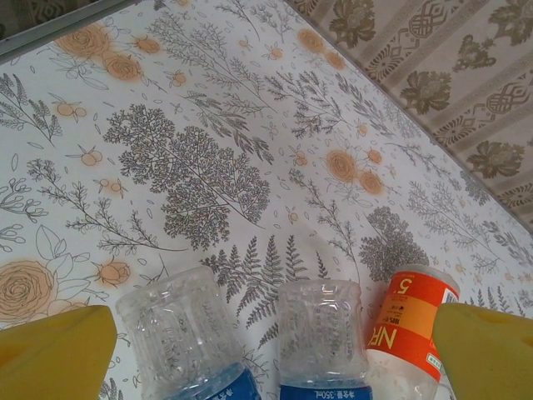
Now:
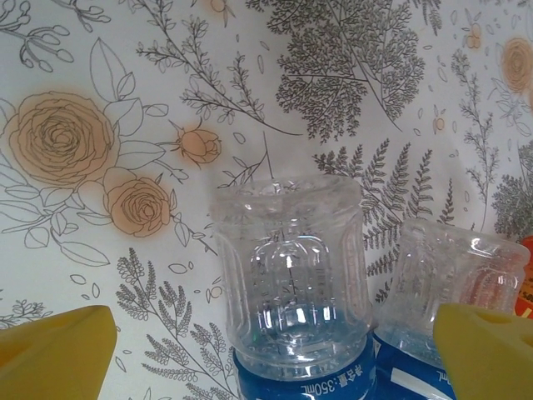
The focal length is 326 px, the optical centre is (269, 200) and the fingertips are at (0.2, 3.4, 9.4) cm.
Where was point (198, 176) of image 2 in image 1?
[116, 293]
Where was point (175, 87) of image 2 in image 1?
[93, 241]
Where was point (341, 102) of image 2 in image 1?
[212, 221]
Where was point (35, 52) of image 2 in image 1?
[1, 242]
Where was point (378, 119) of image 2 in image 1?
[243, 225]
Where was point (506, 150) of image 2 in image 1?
[356, 220]
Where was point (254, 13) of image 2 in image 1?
[140, 186]
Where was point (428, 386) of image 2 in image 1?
out of view
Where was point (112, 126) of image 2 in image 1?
[52, 274]
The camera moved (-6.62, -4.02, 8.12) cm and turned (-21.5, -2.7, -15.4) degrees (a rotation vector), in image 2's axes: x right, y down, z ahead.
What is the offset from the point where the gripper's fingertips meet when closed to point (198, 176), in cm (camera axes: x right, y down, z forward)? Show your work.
Same point in image 1: (116, 293)
Lens distortion: small
Corrected for the turn = (116, 293) rotated by (21.5, 2.7, 15.4) degrees = (134, 129)
Disparity in x = 134 − 198 = -64 px
Pixels from centre = 134 − 269 = -135 px
Depth = (focal length × move right − pixels from centre × move ahead) / disparity = (326 × (-6.62) − (-135) × 8.12) / (-64) = (-2158.12 − (-1096.2)) / (-64) = -1061.92 / (-64) = 16.6 cm
Right of the camera = (x − centre x) × depth / focal length = (198 − 269) × 16.6 / 326 = -3.6 cm
Down from the camera = (y − centre y) × depth / focal length = (176 − 200) × 16.6 / 326 = -1.2 cm
From the fingertips = (right, down, depth) − fingertips = (-3.6, -1.2, 16.6) − (0.2, 3.4, 9.4) = (-3.8, -4.6, 7.2) cm
Between the fingers? no
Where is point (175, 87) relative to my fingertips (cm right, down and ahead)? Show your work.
Same point in image 1: (93, 241)
Lens distortion: small
Corrected for the turn = (93, 241) rotated by (21.5, 2.7, 15.4) degrees = (116, 70)
Disparity in x = 116 − 175 = -59 px
Pixels from centre = 116 − 269 = -153 px
Depth = (focal length × move right − pixels from centre × move ahead) / disparity = (326 × (-6.62) − (-153) × 8.12) / (-59) = (-2158.12 − (-1242.36)) / (-59) = -915.76 / (-59) = 15.5 cm
Right of the camera = (x − centre x) × depth / focal length = (175 − 269) × 15.5 / 326 = -4.5 cm
Down from the camera = (y − centre y) × depth / focal length = (87 − 200) × 15.5 / 326 = -5.4 cm
From the fingertips = (right, down, depth) − fingertips = (-4.5, -5.4, 15.5) − (0.2, 3.4, 9.4) = (-4.7, -8.8, 6.1) cm
Between the fingers? no
